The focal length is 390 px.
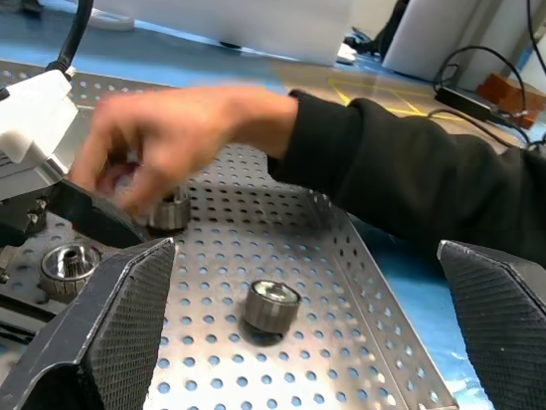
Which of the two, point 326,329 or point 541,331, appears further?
point 326,329

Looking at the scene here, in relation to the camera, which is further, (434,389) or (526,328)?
(434,389)

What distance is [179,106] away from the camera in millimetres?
270

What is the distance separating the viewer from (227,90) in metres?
0.293

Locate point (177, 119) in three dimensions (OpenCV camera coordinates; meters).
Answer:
(-0.064, -0.057, 0.265)

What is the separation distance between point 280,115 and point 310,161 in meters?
0.043

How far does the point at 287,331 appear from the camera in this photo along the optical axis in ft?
0.849

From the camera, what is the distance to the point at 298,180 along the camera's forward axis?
32.9 cm

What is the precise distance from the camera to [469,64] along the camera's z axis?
3.050 feet

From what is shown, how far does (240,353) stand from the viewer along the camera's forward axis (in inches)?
9.60

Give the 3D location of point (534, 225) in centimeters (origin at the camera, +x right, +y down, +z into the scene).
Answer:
(20.7, 1.6, 31.4)

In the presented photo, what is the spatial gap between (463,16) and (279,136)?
31.19 inches

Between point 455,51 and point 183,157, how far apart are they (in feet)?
2.844

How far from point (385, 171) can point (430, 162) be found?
39 mm

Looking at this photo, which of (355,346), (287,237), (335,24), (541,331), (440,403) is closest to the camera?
(541,331)

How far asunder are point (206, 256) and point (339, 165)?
0.413 ft

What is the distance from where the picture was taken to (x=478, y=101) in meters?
0.823

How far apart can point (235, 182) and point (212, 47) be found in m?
0.465

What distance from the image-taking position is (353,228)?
331 millimetres

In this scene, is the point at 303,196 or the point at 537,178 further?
the point at 303,196

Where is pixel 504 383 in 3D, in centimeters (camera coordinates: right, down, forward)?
(4.4, 3.4, 7.5)

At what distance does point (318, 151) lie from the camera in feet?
1.012

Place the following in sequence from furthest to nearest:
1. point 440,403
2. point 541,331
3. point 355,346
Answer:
1. point 355,346
2. point 440,403
3. point 541,331
